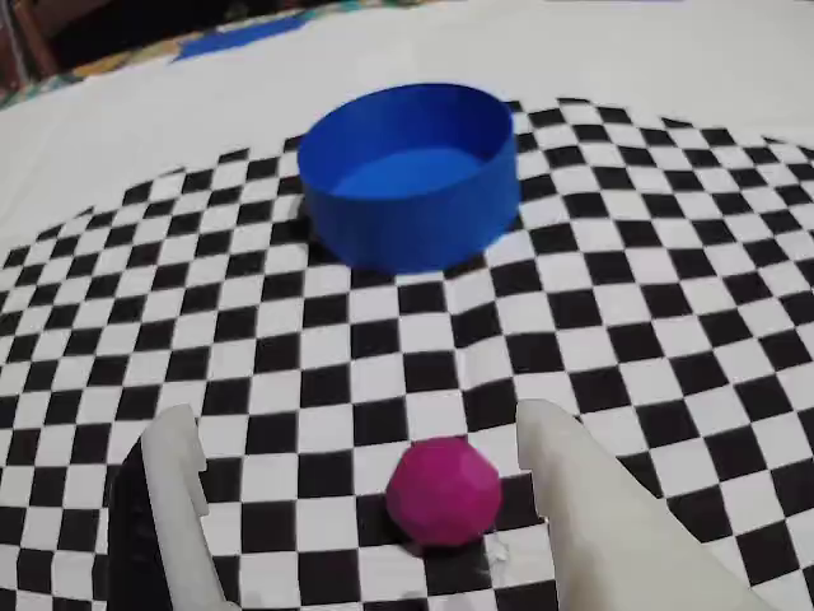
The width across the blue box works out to 91 mm.
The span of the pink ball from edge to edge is 33 mm.
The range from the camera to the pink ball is 187 mm.
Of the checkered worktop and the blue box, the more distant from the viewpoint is the blue box.
